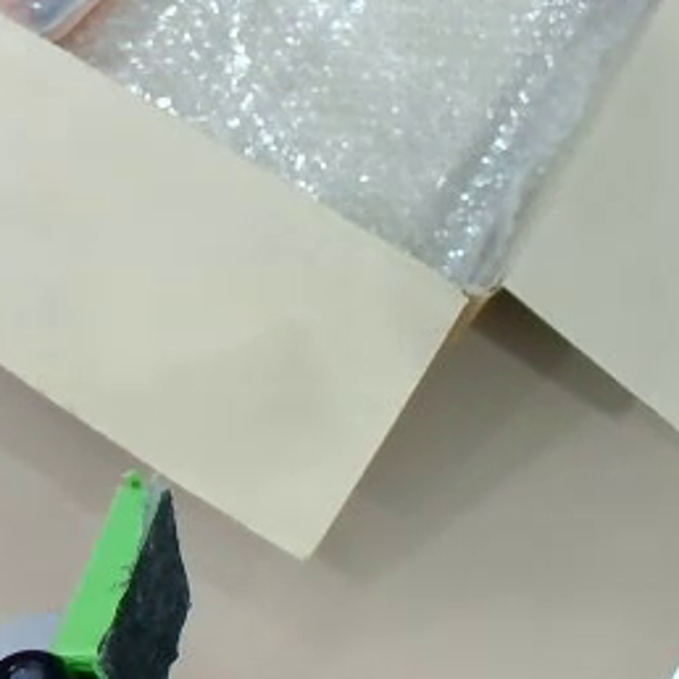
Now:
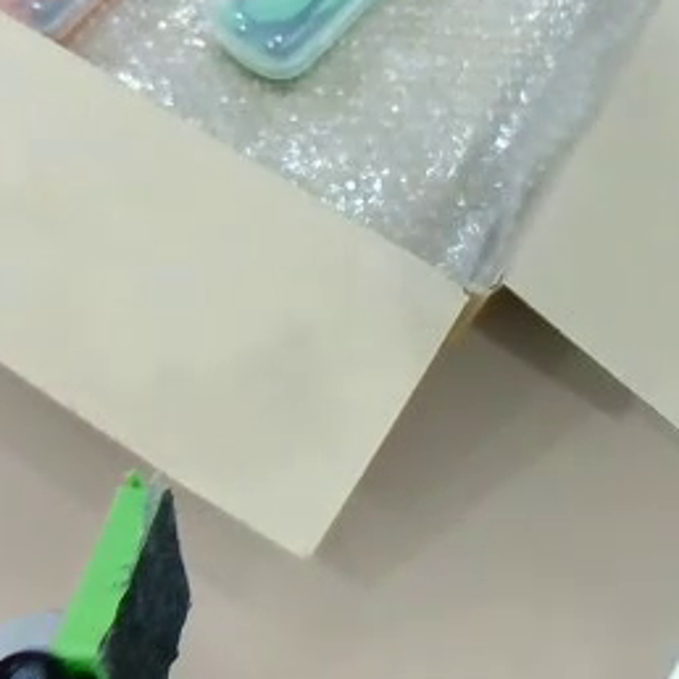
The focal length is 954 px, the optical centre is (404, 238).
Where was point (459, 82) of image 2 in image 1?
[458, 83]
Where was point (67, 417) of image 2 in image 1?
[65, 418]
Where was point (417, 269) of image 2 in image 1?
[415, 272]
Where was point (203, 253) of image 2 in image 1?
[202, 254]
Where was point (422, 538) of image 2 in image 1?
[421, 539]
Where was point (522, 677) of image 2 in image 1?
out of view
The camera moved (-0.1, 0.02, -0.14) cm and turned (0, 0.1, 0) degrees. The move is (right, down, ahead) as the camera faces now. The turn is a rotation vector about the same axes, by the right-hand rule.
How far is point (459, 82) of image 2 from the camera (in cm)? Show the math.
Match in image 1: (458, 83)
Lens distortion: small
With the camera's turn undone = (458, 83) rotated by (0, -0.1, 0) degrees = (456, 83)
Disparity in x = 456 − 459 = -3 px, too small to triangulate
Estimated depth ≈ 46.3 cm
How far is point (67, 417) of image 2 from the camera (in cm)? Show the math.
Match in image 1: (65, 418)
Lens distortion: too large to triangulate
Estimated depth ≈ 40.8 cm
